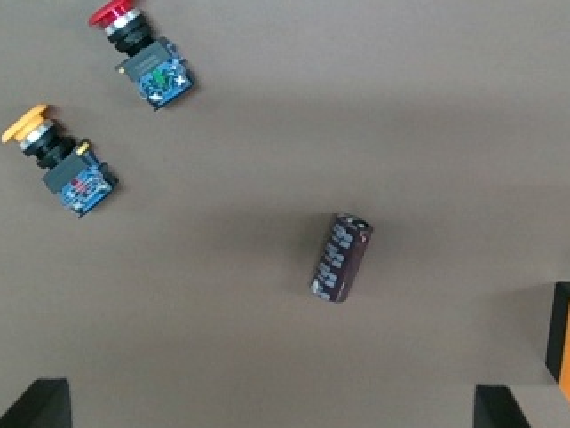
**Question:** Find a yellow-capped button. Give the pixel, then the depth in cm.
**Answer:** (54,150), 49 centimetres

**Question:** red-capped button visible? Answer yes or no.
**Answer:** yes

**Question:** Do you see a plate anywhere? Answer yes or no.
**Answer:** no

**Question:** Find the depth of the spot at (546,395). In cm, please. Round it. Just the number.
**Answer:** 58

